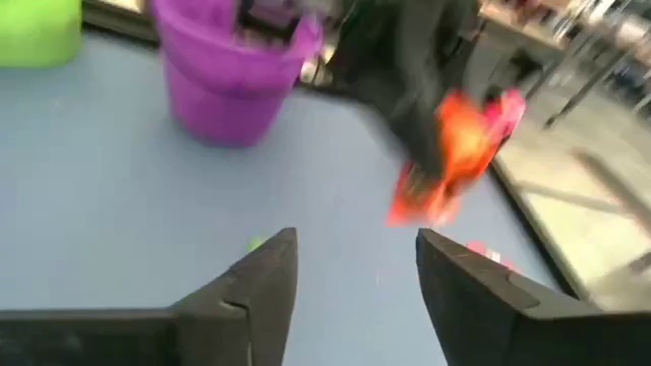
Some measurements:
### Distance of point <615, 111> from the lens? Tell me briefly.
The distance from the camera to point <615, 111> is 463 centimetres.

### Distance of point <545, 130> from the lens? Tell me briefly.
The distance from the camera to point <545, 130> is 347 centimetres.

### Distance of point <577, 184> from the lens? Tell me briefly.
The distance from the camera to point <577, 184> is 282 centimetres.

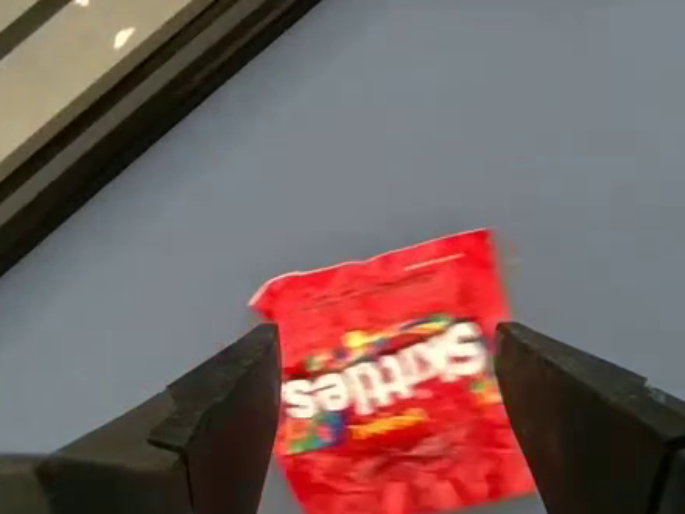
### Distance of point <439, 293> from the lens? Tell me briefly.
The distance from the camera to point <439, 293> is 15 centimetres.

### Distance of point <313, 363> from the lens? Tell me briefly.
The distance from the camera to point <313, 363> is 14 centimetres.

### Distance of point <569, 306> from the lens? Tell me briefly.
The distance from the camera to point <569, 306> is 15 centimetres.

